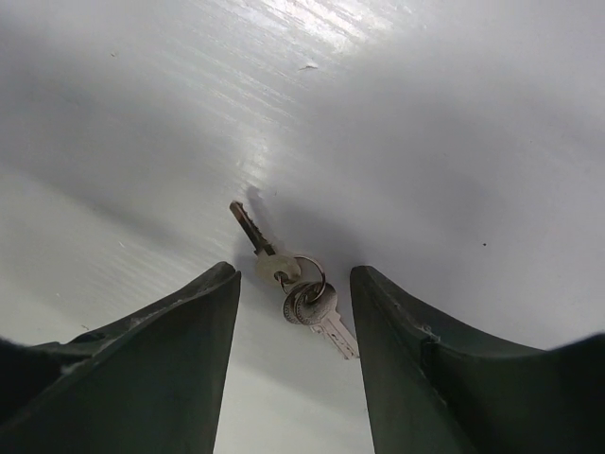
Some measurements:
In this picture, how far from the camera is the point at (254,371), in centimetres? About 17.8 cm.
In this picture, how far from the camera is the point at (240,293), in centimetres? About 16.3 cm.
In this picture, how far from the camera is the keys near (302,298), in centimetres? About 15.3 cm.
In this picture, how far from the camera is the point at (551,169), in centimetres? About 12.6 cm.
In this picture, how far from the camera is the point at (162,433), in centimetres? About 7.0 cm.
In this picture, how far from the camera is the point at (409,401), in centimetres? About 7.9 cm.
